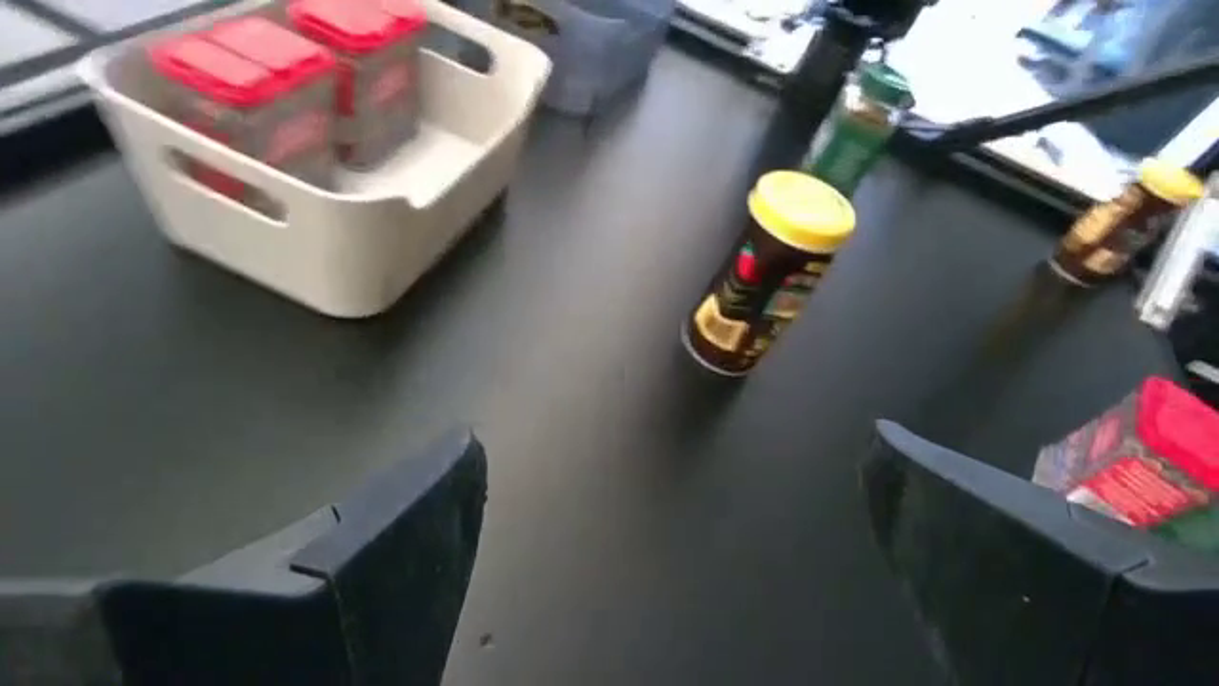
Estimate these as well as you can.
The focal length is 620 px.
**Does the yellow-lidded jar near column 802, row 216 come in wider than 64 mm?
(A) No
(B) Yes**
A

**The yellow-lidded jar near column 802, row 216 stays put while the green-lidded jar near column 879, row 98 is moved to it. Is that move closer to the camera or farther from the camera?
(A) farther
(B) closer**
B

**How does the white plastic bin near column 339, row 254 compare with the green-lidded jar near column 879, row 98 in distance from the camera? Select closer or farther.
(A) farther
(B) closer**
B

